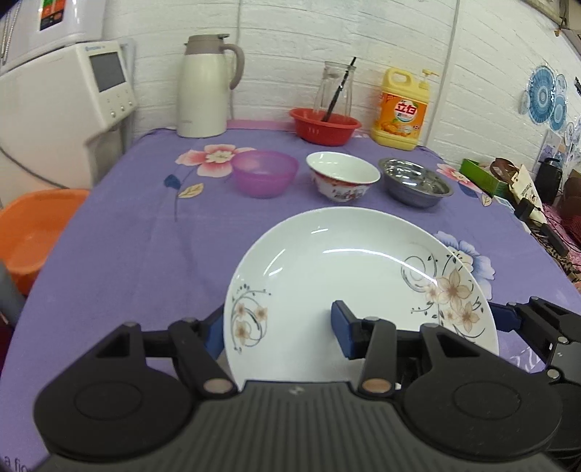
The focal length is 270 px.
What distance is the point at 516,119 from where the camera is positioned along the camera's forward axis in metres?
0.814

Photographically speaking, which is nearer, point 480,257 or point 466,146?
point 480,257

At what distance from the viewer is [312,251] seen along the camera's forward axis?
0.175 metres

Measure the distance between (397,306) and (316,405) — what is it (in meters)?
0.125

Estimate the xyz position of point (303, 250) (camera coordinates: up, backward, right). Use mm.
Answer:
(-6, -172, 3)

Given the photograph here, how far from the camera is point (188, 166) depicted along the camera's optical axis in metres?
0.433

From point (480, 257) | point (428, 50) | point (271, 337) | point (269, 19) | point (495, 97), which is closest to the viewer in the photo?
point (271, 337)

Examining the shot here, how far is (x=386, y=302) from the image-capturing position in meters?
0.165

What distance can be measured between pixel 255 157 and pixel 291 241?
0.281 metres

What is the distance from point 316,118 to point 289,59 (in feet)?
0.677

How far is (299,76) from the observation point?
644 millimetres

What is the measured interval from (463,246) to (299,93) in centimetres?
58.3

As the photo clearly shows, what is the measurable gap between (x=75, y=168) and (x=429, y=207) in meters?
0.747

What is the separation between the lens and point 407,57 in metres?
0.639

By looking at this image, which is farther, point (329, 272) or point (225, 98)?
point (225, 98)

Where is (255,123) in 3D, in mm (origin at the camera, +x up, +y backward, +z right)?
(320, -683, -120)

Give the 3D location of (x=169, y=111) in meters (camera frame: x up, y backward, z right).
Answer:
(0.360, -0.625, -0.361)

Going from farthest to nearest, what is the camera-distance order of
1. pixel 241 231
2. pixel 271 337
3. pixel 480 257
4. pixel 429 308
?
1. pixel 480 257
2. pixel 241 231
3. pixel 429 308
4. pixel 271 337

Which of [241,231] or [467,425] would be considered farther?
[241,231]

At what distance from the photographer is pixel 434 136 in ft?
2.715

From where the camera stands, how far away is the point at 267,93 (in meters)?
0.662

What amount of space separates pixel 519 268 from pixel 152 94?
3.018ft

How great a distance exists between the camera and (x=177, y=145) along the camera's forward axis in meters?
0.517
